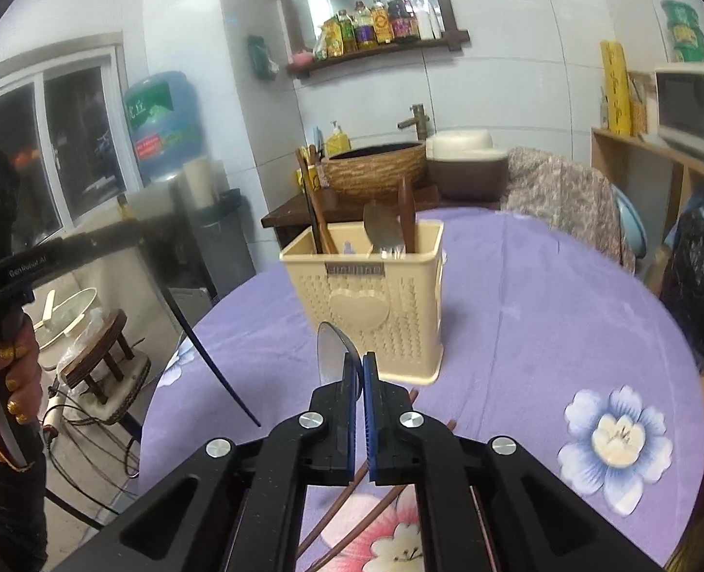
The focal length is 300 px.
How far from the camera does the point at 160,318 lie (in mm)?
1087

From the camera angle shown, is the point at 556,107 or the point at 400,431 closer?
the point at 400,431

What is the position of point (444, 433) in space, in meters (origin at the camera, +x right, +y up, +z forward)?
(0.024, -0.039, 0.069)

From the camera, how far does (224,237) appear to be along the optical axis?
1037 millimetres

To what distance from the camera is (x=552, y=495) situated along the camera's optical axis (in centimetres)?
4.2

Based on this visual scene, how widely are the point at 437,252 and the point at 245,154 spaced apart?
0.961 meters

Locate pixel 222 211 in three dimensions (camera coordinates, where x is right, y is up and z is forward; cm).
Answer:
(-43.3, 25.0, 91.2)

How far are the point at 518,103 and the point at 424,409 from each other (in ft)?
3.839

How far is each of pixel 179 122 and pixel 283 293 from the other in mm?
798

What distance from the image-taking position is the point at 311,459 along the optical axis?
6.6 centimetres

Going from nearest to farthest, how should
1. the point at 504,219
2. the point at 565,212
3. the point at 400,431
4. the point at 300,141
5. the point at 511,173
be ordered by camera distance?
the point at 400,431, the point at 504,219, the point at 565,212, the point at 511,173, the point at 300,141

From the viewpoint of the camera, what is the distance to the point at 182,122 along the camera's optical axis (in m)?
0.799

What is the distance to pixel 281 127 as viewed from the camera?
41.91 inches

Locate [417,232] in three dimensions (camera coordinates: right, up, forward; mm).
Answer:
(59, 49, 266)

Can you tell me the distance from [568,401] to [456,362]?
13.5 cm

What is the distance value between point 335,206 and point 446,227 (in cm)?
43.7

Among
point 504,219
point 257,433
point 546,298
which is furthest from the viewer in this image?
point 504,219

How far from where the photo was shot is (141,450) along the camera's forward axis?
262 millimetres

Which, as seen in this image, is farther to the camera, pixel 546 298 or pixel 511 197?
pixel 511 197

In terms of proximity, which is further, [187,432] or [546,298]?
[546,298]

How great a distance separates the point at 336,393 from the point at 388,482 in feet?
0.123

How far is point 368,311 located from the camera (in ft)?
0.855

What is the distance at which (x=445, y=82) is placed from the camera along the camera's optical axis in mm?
920
